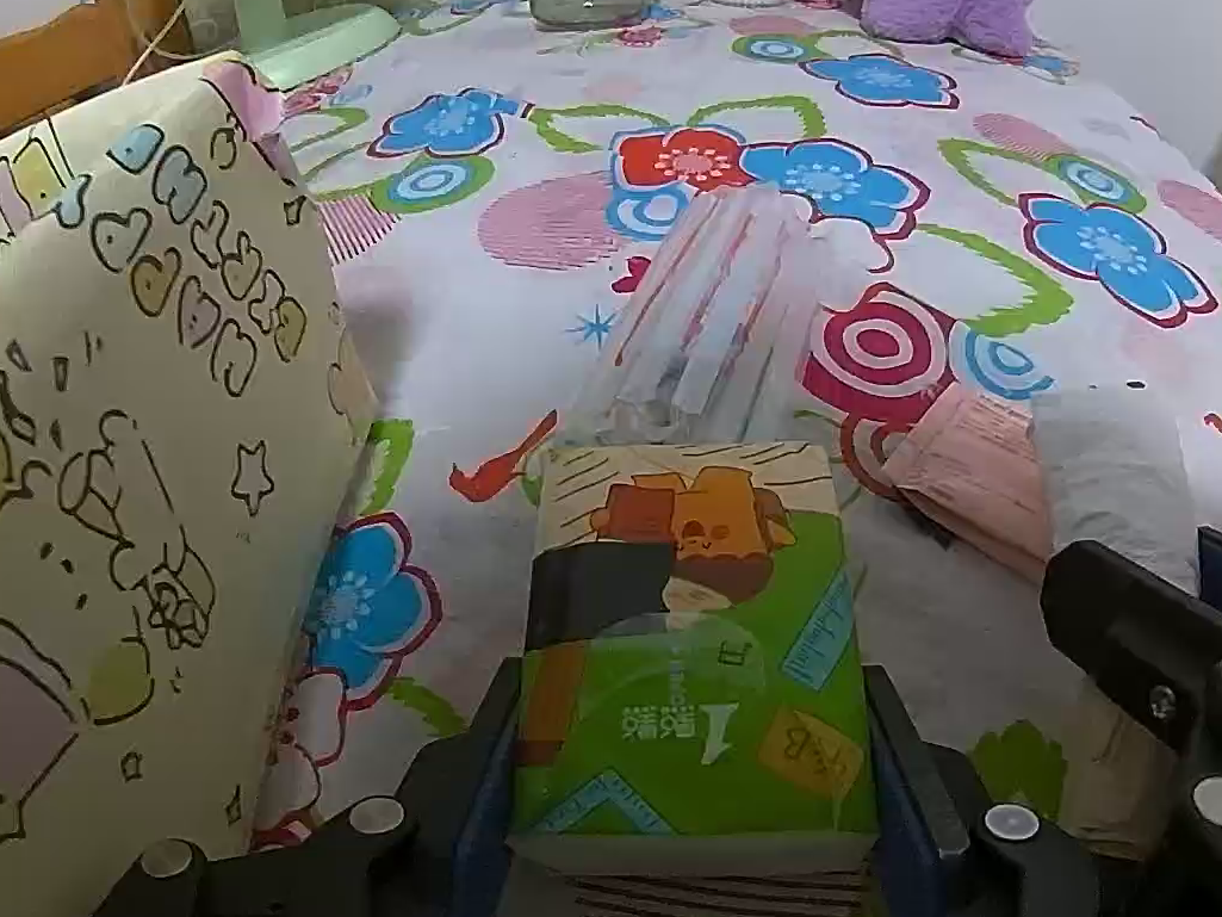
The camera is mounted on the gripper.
- the green tissue pack_width: 49 millimeters.
- the green tissue pack depth from viewpoint: 102 millimeters.
